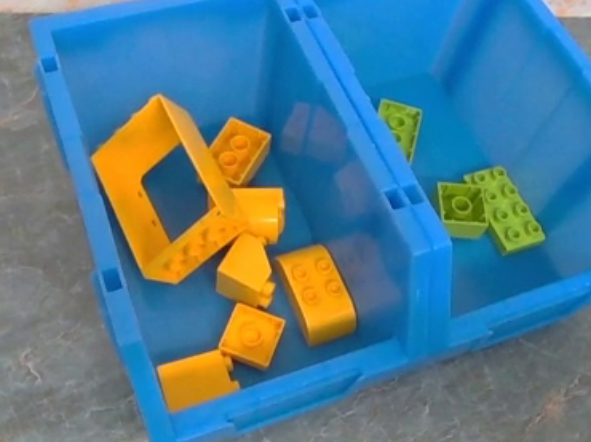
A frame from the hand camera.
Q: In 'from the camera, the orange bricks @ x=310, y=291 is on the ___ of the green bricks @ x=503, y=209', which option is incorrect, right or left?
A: Right
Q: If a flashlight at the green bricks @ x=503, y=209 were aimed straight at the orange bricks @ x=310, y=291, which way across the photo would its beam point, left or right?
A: Left
